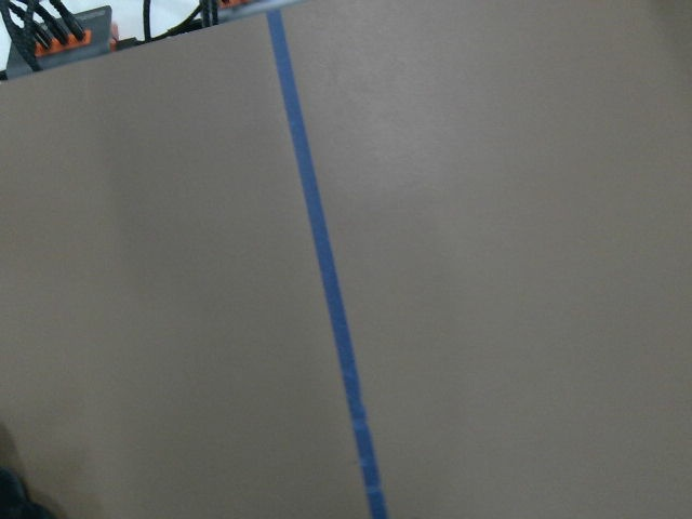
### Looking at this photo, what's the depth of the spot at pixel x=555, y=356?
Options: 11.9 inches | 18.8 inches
11.9 inches

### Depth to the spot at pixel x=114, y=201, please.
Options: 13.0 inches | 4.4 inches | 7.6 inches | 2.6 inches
13.0 inches

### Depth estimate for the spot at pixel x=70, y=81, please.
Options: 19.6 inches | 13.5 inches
13.5 inches

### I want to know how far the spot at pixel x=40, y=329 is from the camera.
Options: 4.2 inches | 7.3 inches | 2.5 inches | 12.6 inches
12.6 inches

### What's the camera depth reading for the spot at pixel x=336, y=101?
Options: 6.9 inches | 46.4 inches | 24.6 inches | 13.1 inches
13.1 inches

